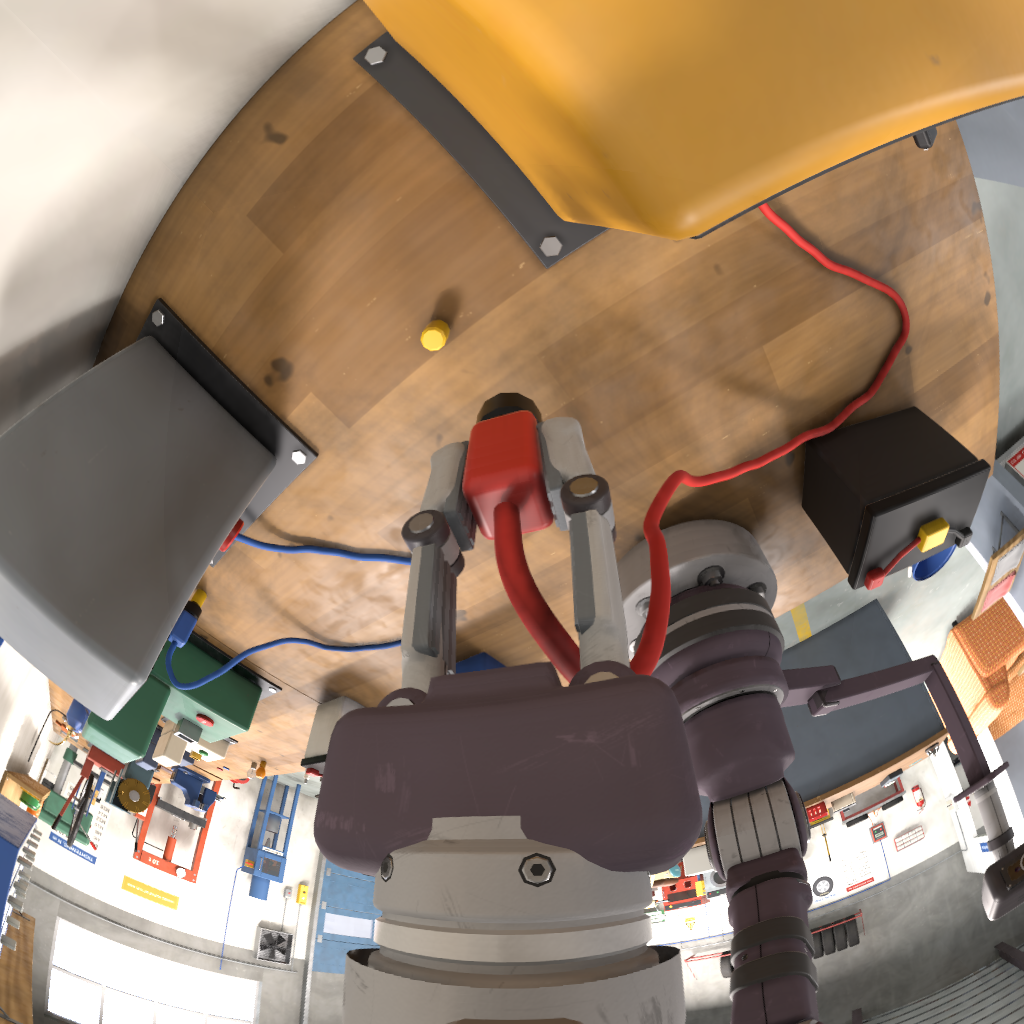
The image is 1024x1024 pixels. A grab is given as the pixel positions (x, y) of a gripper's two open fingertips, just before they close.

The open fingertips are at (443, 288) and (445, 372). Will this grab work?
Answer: Yes

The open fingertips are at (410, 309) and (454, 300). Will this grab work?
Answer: No

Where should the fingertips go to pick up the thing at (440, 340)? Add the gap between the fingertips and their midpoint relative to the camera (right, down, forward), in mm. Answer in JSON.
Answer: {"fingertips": [[412, 317], [462, 345]], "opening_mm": 38, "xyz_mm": [-48, -116, 266]}

